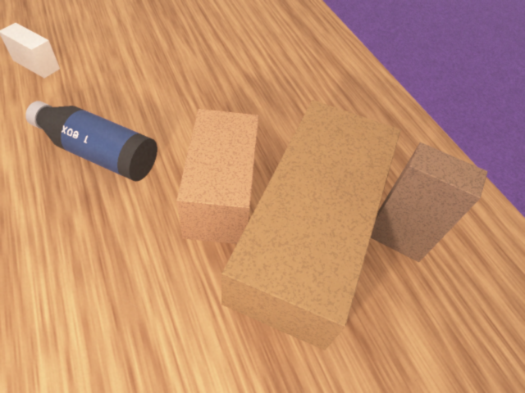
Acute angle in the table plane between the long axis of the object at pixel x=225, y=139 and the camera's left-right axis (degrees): 86
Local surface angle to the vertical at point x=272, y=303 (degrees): 0
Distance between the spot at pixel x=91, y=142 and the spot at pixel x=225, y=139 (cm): 15
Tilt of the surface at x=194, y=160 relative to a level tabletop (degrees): 0
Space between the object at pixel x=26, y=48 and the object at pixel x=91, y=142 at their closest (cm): 9
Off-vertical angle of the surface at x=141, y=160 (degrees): 0
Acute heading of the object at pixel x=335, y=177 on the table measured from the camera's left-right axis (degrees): 68
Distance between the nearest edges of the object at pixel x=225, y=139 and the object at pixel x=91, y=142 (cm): 5
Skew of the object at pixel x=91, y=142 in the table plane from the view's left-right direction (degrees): 25
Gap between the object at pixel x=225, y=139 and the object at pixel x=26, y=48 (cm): 25
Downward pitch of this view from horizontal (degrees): 54
